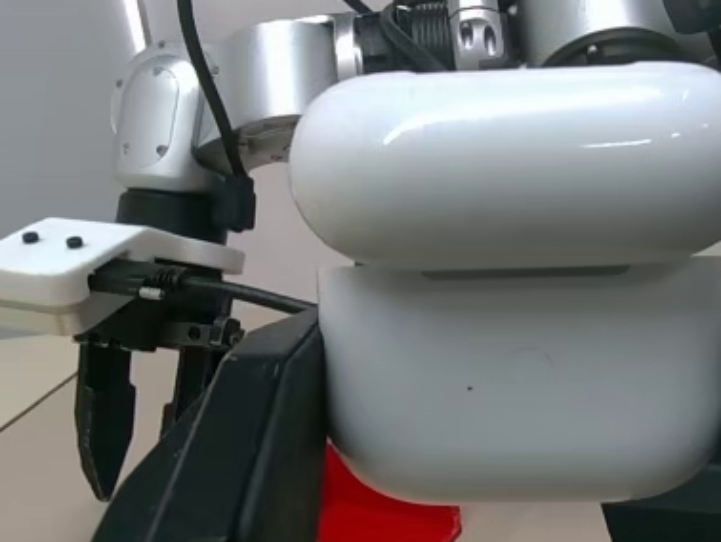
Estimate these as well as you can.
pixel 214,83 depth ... 327 millimeters
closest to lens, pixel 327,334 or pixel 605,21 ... pixel 327,334
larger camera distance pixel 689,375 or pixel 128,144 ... pixel 128,144
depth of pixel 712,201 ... 73 millimeters
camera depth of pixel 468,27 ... 317 millimeters
